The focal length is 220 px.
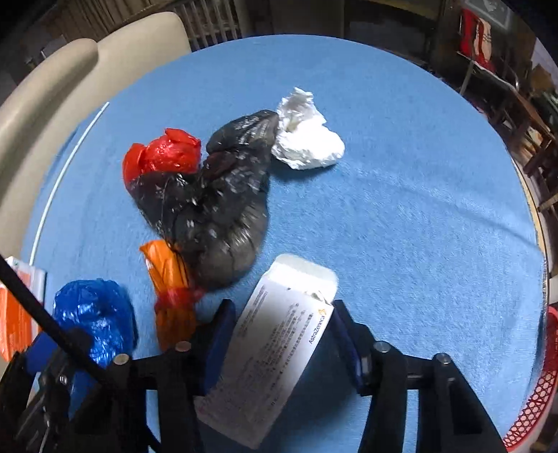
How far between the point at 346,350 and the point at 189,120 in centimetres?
27.0

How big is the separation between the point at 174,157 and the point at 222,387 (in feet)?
0.54

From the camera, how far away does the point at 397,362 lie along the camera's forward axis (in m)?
0.06

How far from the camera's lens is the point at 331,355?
116 mm

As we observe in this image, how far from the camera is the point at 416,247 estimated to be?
137mm

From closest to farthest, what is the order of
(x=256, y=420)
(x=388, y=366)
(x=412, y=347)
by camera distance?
(x=388, y=366), (x=256, y=420), (x=412, y=347)

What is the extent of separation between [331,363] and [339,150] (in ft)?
0.49

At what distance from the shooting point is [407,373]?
0.193ft

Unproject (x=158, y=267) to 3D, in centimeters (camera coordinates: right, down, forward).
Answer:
(-7.9, 2.5, 12.8)

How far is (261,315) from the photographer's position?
0.365ft

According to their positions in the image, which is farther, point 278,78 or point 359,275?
point 278,78

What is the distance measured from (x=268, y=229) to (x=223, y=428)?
0.13 metres

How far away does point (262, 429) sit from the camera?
3.04 inches

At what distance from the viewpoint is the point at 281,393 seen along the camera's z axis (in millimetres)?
88

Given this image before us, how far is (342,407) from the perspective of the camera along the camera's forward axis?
99 mm

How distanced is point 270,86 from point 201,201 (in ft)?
0.67

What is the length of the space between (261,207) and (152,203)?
2.99 inches

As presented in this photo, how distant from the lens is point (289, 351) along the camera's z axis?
0.10 m

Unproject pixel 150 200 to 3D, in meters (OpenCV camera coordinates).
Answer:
(-0.090, -0.020, 0.136)

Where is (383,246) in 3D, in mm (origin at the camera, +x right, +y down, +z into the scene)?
(72, 13, 141)

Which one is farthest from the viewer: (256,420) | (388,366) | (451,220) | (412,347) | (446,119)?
(446,119)

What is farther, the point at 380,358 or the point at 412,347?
the point at 412,347

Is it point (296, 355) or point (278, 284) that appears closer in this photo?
point (296, 355)
